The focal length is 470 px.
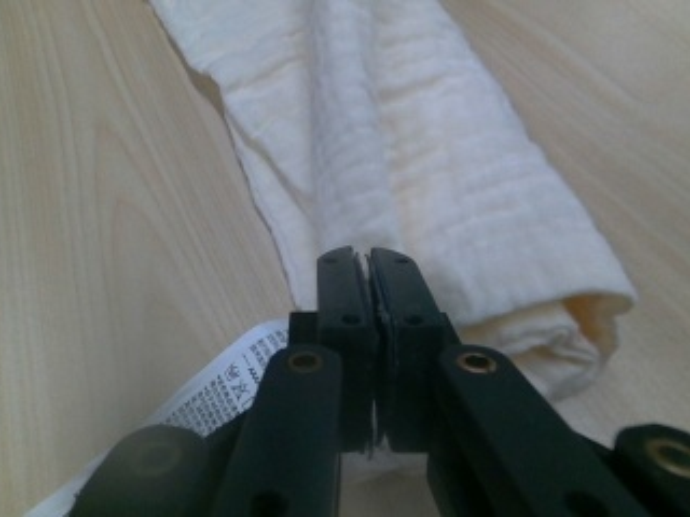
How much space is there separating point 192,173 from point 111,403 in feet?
0.252

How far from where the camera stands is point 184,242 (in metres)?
0.144

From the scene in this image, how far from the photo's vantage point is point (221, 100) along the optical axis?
0.170 metres

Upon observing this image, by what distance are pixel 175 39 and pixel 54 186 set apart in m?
0.079

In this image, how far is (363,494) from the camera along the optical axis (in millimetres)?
92

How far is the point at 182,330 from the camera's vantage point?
13.0cm

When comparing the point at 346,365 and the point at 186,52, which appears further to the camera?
the point at 186,52

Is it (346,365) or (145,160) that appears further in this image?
(145,160)

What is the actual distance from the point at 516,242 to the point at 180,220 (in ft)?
0.336

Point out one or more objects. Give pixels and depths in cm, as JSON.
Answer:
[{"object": "cloth", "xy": [404, 141], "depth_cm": 12.1}, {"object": "printed care label", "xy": [223, 393], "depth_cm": 9.9}]

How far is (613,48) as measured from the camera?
0.157m

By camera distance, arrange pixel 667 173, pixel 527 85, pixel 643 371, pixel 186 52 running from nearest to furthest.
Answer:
pixel 643 371, pixel 667 173, pixel 527 85, pixel 186 52

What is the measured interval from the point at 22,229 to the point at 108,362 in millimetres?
66

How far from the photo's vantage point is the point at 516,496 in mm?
48

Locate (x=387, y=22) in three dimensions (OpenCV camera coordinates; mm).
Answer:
(15, -83, 165)

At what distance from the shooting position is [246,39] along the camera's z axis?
0.593 feet

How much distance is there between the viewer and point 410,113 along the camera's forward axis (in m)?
0.127

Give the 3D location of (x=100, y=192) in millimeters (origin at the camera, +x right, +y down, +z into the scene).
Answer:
(-85, -23, 158)
